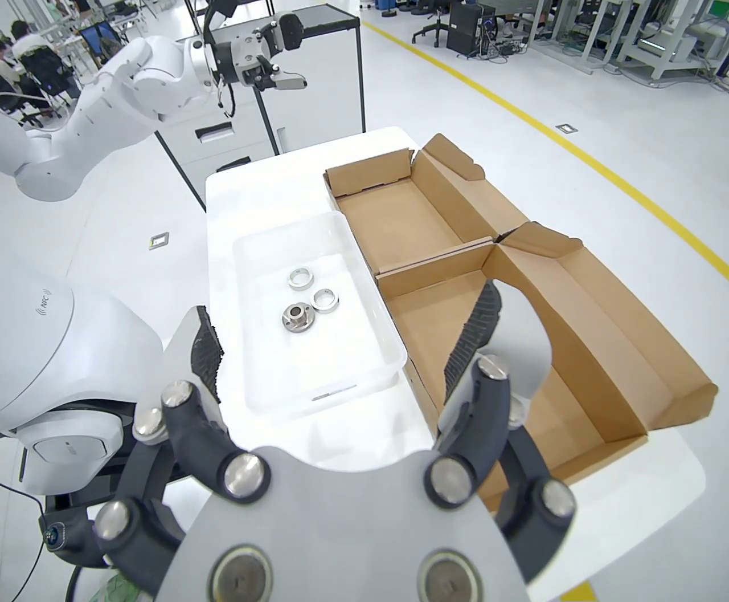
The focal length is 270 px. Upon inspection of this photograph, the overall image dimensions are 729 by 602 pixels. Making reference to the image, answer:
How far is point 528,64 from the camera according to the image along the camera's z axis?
8.745 ft

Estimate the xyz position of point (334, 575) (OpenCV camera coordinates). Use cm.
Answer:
(-0.3, 4.9, 4.4)

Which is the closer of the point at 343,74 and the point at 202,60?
the point at 202,60

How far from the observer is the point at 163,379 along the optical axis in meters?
0.084

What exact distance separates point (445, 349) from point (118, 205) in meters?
2.341

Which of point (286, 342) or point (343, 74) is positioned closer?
point (286, 342)

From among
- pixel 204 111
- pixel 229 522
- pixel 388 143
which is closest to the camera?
pixel 229 522

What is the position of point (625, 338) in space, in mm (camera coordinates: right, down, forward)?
(468, 83, 438)

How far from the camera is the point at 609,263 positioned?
1260mm

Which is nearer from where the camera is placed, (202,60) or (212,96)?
(202,60)

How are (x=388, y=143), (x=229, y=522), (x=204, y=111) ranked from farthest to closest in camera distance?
(x=204, y=111)
(x=388, y=143)
(x=229, y=522)

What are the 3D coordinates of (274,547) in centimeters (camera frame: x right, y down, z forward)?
(-1.4, 4.7, 4.8)

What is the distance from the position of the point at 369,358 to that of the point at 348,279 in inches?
6.21

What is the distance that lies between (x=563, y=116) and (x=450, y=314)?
8.580 ft

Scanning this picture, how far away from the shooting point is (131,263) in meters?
1.499

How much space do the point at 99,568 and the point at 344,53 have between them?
5.205 ft

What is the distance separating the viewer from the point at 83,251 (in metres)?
1.618

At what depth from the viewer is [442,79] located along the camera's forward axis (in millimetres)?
2597

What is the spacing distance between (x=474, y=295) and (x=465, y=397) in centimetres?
43.1

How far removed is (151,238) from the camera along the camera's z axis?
1.596 meters

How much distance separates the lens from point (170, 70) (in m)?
0.408

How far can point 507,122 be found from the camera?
6.745 ft

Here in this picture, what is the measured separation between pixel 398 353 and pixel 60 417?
0.465 m
